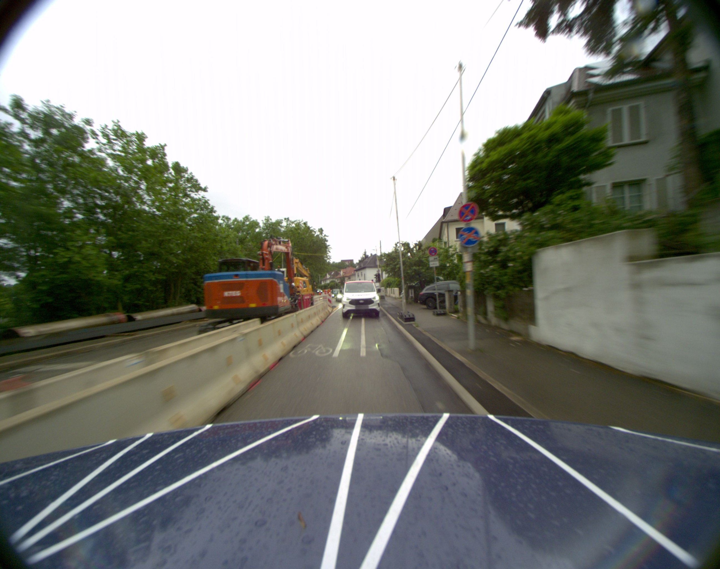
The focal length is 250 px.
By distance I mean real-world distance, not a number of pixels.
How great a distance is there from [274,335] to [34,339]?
8078 mm

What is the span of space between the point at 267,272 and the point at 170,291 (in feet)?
38.4

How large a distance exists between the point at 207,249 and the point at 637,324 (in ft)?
67.7

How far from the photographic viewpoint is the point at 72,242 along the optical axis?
11030 millimetres

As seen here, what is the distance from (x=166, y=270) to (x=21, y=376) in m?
11.8

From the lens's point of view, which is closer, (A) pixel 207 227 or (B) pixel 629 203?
(B) pixel 629 203

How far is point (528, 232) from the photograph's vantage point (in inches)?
264

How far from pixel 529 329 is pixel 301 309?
10.5 metres

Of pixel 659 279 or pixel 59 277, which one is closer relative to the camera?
pixel 659 279

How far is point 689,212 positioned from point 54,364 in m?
16.2

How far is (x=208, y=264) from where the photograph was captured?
17.5 meters

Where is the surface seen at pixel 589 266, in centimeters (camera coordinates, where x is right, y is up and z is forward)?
(361, 34, 399)

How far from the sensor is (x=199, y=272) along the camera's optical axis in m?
17.1

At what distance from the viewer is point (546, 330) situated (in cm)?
500

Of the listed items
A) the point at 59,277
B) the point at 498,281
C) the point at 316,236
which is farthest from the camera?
the point at 316,236

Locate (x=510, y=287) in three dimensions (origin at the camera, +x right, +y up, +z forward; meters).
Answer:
(3.72, 0.00, 6.28)

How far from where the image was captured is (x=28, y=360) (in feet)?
21.7

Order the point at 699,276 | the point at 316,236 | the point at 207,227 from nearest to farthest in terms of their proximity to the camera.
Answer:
the point at 699,276
the point at 207,227
the point at 316,236

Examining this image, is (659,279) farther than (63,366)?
No

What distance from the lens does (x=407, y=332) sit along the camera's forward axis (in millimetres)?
8457

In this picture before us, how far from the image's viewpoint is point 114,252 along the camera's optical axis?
14.8 m

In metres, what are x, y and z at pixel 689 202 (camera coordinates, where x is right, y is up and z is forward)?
(7.66, 1.97, 5.89)

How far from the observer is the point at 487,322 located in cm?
748
